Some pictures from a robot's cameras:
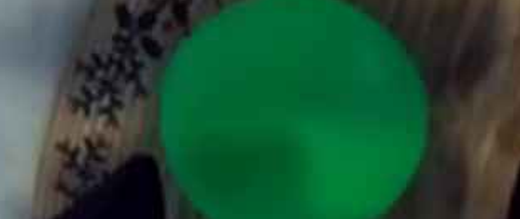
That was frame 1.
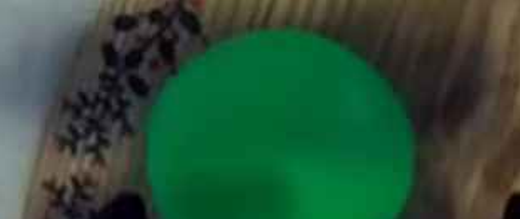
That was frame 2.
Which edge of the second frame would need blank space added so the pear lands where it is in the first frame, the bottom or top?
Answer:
bottom
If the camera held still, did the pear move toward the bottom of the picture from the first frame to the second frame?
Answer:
yes
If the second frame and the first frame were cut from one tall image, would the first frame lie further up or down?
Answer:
down
